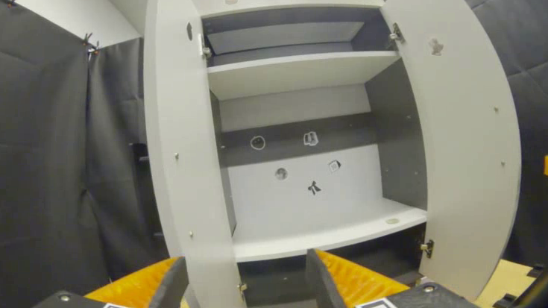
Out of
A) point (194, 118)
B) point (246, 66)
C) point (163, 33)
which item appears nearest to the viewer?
point (163, 33)

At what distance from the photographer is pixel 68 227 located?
76.7cm

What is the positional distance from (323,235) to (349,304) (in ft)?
1.921

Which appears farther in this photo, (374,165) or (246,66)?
(374,165)

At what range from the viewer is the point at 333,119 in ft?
2.713

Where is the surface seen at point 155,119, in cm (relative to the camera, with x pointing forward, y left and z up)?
(23.3, 12.8, 4.1)

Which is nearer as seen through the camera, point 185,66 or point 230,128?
point 185,66

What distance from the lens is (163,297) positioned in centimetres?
8.9

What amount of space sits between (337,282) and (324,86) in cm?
80.2

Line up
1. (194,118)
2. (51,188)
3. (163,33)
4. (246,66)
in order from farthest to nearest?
(51,188) → (246,66) → (194,118) → (163,33)

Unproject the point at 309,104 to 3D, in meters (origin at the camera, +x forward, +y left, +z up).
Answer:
(0.812, -0.128, 0.196)

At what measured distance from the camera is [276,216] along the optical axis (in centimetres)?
80.0

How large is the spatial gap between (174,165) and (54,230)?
1101 mm

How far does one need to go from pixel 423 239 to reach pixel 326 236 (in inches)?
12.32

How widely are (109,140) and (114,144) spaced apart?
0.037m

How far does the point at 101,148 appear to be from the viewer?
909 millimetres

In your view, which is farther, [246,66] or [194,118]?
[246,66]

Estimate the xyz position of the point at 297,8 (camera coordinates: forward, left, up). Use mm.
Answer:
(570, -85, 472)

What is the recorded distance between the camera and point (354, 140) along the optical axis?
84.2cm

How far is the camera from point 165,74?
262 millimetres

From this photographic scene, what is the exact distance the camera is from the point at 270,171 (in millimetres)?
796

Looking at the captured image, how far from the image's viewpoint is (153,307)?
7.6 centimetres

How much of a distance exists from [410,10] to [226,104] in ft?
2.166
